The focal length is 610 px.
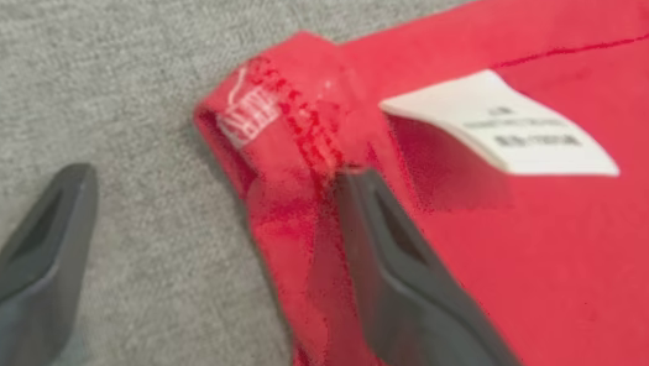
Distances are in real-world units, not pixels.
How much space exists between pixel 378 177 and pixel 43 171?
53mm

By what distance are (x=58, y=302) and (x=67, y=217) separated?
0.012 meters

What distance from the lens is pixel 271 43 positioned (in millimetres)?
114

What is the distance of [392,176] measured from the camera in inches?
4.42

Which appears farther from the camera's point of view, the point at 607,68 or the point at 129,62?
the point at 607,68

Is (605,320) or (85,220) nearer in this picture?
(85,220)

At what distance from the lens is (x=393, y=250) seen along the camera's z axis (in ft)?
0.286

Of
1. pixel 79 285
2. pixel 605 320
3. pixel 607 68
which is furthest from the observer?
pixel 607 68

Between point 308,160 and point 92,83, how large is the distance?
0.039 meters

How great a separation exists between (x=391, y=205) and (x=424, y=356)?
0.98 inches

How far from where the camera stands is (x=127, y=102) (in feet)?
0.321

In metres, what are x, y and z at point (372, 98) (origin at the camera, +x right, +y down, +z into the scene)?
(0.008, -0.016, 0.114)

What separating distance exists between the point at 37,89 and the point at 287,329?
57 millimetres

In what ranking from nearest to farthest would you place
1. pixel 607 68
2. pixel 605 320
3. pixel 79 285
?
pixel 79 285 → pixel 605 320 → pixel 607 68

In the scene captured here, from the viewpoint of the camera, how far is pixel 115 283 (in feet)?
0.296

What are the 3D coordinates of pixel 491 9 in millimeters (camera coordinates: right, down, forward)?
(36, -38, 139)

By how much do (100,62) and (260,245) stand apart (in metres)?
0.041

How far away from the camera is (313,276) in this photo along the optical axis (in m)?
0.104

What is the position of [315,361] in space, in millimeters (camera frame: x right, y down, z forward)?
(-2, 29, 100)

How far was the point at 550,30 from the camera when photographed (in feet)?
0.470

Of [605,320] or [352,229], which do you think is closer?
[352,229]

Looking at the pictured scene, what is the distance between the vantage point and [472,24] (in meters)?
0.134

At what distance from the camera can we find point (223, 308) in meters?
0.097
